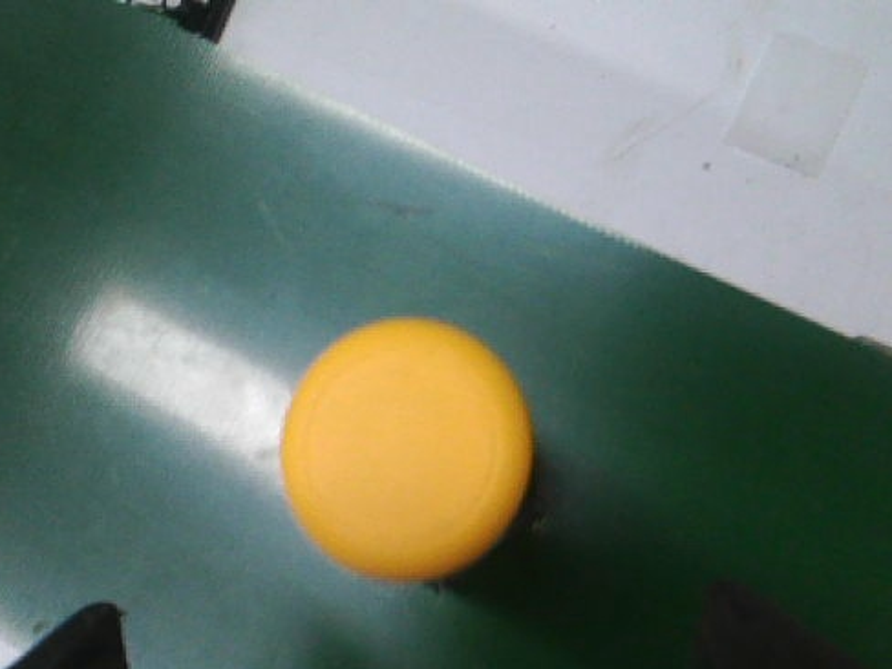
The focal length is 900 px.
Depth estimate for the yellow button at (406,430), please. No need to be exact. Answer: 13 cm.
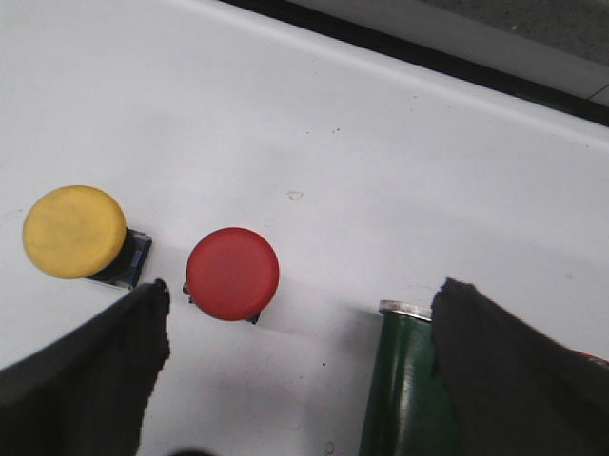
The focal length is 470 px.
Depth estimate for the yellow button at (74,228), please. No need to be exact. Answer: 19 cm.
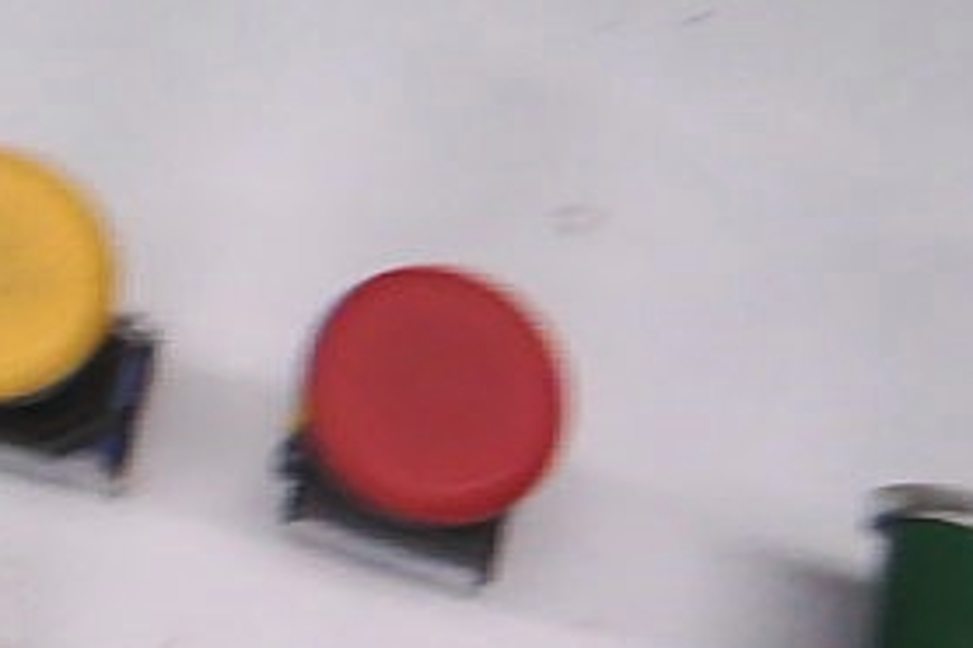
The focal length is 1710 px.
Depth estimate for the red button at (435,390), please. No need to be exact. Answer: 24 cm.
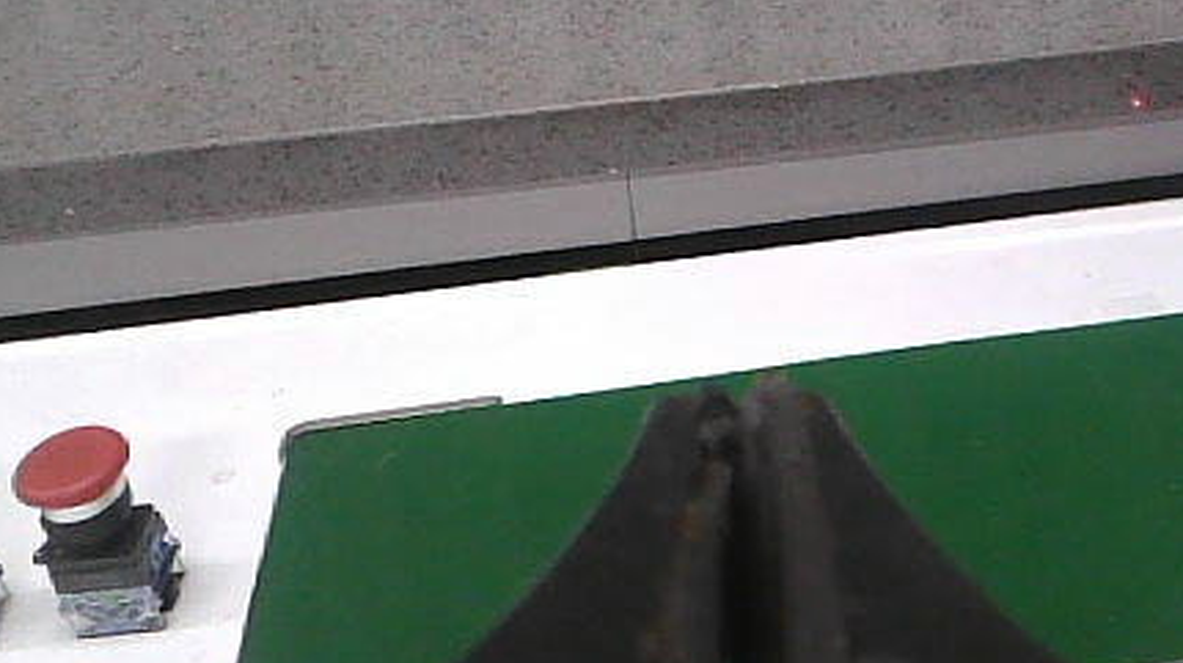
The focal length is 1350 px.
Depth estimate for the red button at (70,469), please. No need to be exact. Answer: 47 cm.
